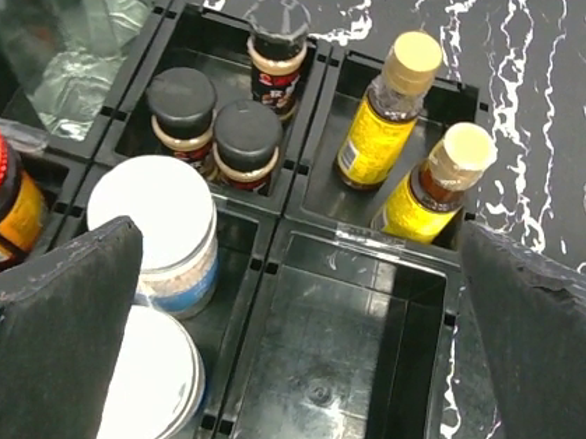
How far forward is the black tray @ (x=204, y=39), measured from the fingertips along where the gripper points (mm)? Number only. 289
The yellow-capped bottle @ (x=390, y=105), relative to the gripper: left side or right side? right
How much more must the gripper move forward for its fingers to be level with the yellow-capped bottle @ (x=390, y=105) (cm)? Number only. 16.2
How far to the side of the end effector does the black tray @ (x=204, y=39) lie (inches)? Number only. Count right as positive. -3.5
